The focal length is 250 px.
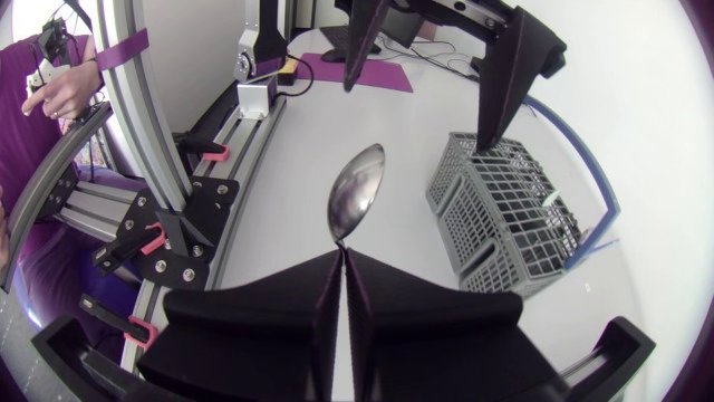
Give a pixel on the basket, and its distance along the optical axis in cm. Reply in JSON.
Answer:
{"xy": [508, 212], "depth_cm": 22.9}

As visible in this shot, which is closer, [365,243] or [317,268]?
[317,268]

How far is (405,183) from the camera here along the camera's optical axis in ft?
1.353

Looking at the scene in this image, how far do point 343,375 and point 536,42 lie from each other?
0.997ft

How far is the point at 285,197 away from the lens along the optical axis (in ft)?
1.192

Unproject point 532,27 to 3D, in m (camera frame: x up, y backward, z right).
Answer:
(0.074, -0.075, 0.086)

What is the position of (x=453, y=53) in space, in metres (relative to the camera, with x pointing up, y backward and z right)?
(0.753, -1.181, 0.593)

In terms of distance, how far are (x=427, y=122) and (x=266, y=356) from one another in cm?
59.7

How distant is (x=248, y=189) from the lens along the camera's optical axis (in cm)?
34.9

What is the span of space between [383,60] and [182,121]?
4.614ft

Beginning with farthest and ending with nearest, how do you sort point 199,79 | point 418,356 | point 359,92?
point 199,79 > point 359,92 > point 418,356

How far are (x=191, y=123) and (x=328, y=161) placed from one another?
162.9 centimetres

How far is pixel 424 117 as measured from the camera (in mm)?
580

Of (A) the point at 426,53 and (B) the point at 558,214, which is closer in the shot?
(B) the point at 558,214

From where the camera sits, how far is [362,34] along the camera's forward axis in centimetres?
9.7

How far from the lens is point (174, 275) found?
211mm

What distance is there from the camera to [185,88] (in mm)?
1366

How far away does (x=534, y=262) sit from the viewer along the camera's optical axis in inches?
7.37
